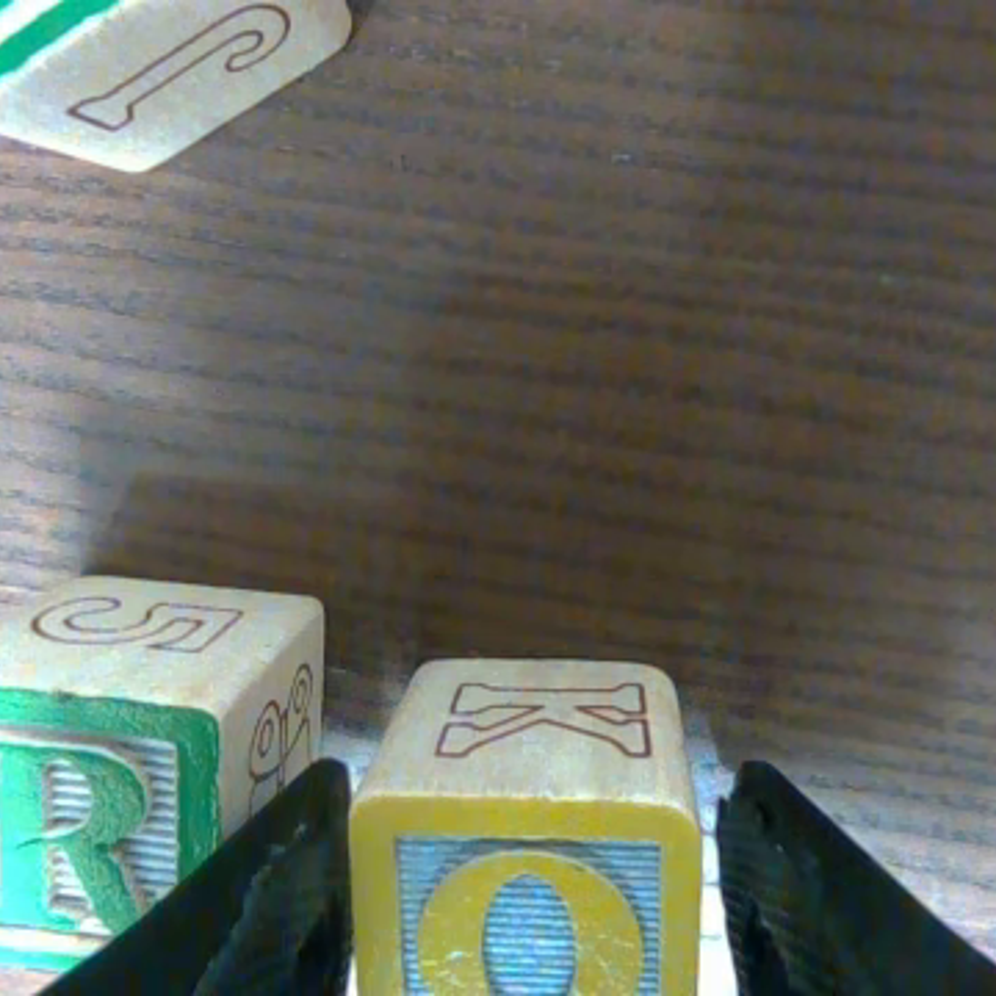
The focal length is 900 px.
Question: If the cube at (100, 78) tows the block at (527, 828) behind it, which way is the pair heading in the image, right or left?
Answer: Left

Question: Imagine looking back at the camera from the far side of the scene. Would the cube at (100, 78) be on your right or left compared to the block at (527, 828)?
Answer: Right

